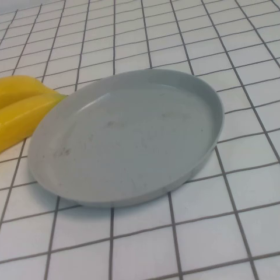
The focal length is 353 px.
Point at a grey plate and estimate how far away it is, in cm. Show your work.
Pixel: (126, 134)
Edge pixels: (29, 168), (223, 110)
Apparent span = sqrt((223 - 29)**2 + (168 - 110)**2) = 202 px
Real span ~ 18.8 cm
Distance from the camera = focal length * real span / apparent span = 353 * 18.8 / 202 = 32.9 cm
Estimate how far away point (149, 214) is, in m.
0.286
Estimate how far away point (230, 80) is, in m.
0.407
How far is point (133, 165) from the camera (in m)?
0.325
